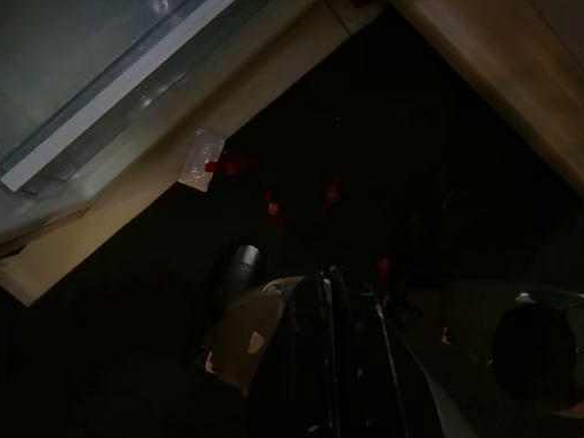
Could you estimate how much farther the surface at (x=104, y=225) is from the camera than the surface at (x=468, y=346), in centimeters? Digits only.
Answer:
23.1
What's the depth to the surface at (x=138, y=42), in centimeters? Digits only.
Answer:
27.4
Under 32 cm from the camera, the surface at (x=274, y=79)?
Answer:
No.
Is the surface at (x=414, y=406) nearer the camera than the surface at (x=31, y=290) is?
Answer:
Yes.
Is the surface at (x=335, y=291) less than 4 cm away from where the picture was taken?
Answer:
No.
